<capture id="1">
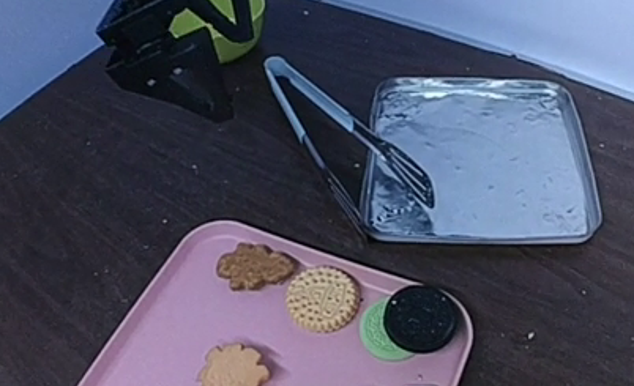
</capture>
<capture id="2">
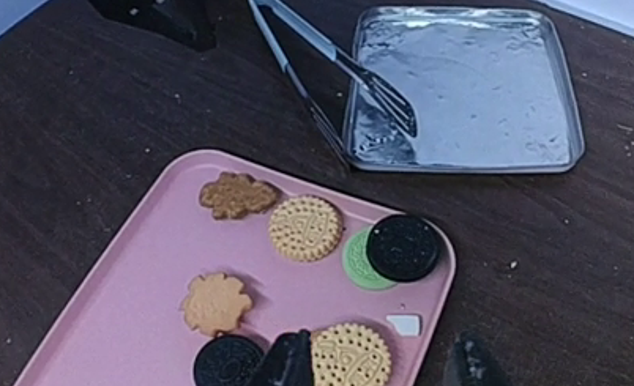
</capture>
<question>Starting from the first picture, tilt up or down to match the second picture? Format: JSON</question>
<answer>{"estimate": "down"}</answer>
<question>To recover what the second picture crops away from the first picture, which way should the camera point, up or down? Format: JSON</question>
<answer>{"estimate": "up"}</answer>
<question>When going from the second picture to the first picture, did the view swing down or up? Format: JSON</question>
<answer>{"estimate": "up"}</answer>
